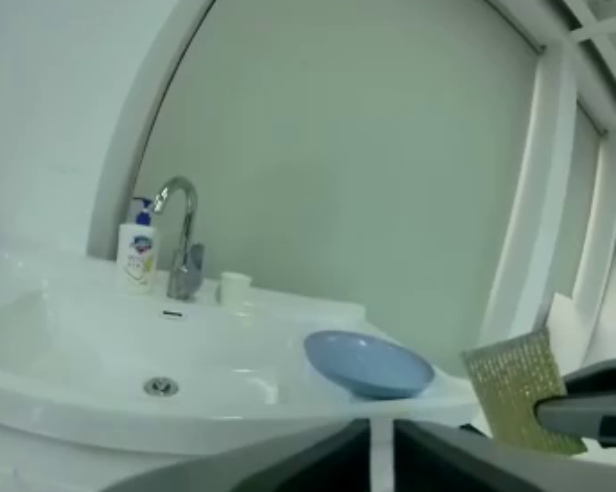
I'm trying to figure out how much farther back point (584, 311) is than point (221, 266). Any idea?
41.7 cm
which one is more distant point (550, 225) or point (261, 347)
point (550, 225)
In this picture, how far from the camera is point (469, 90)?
102.4 cm
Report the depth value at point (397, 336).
101.5 cm
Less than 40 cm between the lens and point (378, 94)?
no
